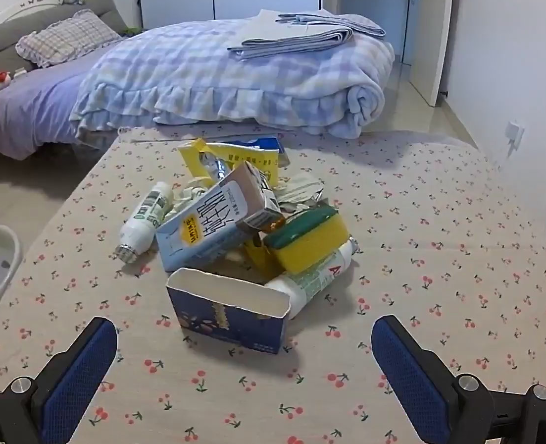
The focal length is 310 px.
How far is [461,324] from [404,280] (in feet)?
0.264

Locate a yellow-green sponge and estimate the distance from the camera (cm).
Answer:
(306,241), 23.9 cm

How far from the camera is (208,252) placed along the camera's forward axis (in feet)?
0.854

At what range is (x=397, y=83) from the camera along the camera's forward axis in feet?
7.655

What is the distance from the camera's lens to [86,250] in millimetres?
312

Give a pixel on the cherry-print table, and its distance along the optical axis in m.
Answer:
[244, 404], 0.201 m

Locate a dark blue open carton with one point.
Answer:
(229,315)

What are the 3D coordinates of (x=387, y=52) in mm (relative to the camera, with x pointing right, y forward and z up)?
(212, 463, 305)

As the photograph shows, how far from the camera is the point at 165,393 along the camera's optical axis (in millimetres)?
200

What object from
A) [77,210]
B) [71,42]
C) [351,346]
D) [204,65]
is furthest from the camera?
[71,42]

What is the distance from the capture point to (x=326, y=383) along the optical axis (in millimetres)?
216

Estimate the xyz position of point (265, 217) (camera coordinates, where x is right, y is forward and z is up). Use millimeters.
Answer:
(-6, 245, 3)

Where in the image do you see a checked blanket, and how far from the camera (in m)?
(234, 82), 0.480 m

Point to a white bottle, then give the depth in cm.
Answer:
(145, 221), 30.5 cm

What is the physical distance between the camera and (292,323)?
26.0 cm

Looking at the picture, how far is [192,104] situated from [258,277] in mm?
354

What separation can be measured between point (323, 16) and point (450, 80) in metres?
1.729

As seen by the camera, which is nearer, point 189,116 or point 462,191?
point 462,191

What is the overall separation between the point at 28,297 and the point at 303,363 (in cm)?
29.8

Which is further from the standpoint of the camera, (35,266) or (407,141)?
(407,141)

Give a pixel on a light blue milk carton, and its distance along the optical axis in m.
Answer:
[209, 226], 0.255 m

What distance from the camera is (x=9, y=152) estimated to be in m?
0.906

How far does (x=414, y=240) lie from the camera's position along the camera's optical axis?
347mm
